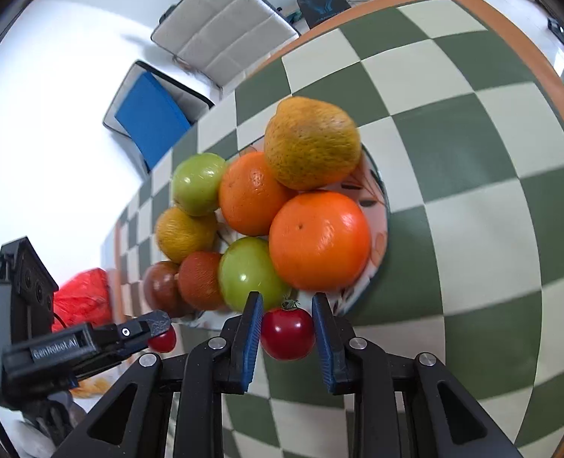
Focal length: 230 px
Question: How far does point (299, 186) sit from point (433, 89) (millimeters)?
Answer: 146 mm.

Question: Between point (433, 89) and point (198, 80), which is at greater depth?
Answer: Point (198, 80).

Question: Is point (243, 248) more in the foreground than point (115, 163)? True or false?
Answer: True.

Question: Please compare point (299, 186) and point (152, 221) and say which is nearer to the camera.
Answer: Point (299, 186).

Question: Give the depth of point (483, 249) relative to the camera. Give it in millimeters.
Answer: 110 mm.

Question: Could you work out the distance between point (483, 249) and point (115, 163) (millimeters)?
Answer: 1251 mm.

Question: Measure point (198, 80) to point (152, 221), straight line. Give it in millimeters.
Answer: 1652 mm.

